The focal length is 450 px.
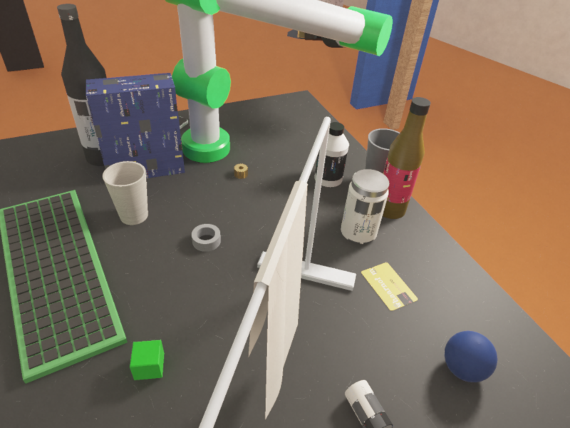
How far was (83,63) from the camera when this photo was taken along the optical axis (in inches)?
31.16

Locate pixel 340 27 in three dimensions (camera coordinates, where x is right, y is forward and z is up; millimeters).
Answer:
(107, 868, 361)

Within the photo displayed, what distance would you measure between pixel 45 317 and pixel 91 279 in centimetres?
8.3

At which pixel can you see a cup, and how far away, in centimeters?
[130, 194], 74.7 centimeters

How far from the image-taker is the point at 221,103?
89.4cm

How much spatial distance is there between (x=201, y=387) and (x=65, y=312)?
230 mm

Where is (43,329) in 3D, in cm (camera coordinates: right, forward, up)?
(-33.3, 61.9, -15.9)

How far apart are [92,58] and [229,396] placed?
0.624 m

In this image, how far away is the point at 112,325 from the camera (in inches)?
24.91

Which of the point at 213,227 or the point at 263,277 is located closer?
the point at 263,277

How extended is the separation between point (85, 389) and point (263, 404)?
0.231m

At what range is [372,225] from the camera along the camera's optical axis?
0.766 metres

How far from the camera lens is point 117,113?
79.2cm

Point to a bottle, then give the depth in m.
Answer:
[405, 160], 0.764 m

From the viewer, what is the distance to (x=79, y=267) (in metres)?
0.702

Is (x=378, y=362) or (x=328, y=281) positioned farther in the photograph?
(x=328, y=281)

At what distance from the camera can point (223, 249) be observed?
30.38 inches

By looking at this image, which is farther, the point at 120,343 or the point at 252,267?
the point at 252,267

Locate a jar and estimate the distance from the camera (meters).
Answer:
(365,206), 0.735 meters

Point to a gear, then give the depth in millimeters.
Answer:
(241, 171), 907 millimeters

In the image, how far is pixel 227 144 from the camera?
3.145 feet
